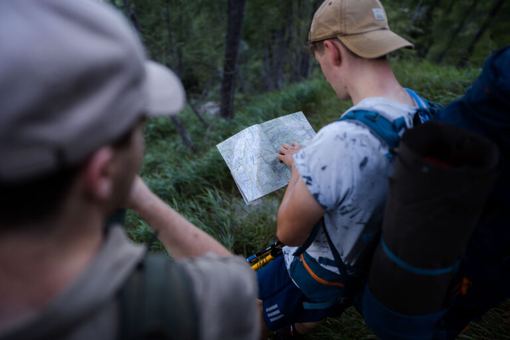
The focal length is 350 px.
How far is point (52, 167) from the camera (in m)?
0.407
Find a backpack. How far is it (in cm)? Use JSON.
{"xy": [348, 275], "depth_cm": 91.3}
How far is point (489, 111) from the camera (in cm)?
67.5
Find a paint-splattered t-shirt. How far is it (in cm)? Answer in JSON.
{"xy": [348, 184], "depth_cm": 74.9}
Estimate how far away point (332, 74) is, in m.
0.972
